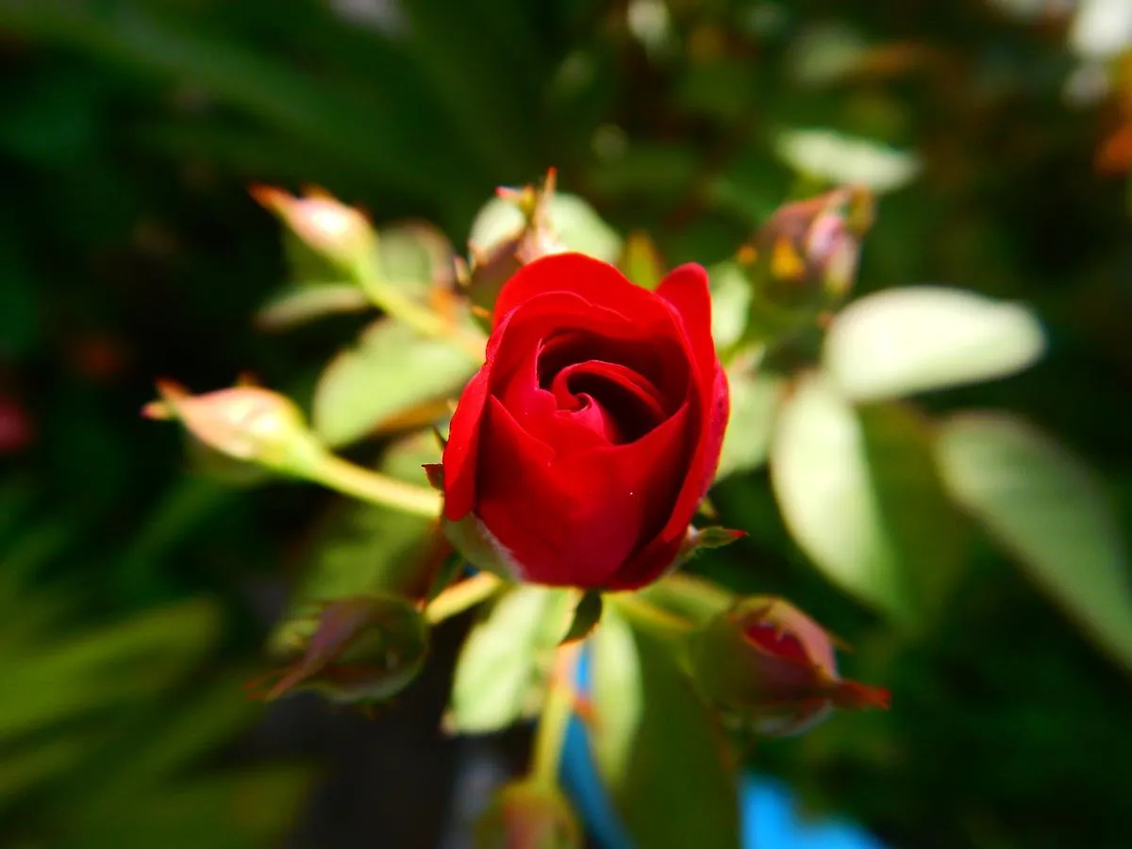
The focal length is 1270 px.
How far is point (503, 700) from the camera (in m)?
0.189
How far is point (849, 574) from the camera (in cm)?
20.9
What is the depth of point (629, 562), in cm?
14.7
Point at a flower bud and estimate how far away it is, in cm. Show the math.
Location: (774, 669)
Edge pixels: (691, 638), (887, 706)
Apparent size = sqrt((887 - 691)**2 + (706 - 638)**2) = 207 px
True size ~ 2.6 cm
Distance = focal length * true size / apparent size = 1270 * 2.6 / 207 = 16.0 cm
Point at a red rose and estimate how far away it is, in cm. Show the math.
Location: (587, 425)
Edge pixels: (539, 582), (632, 283)
Apparent size = sqrt((632 - 539)**2 + (582 - 283)**2) = 313 px
True size ~ 3.5 cm
Distance = focal length * true size / apparent size = 1270 * 3.5 / 313 = 14.2 cm
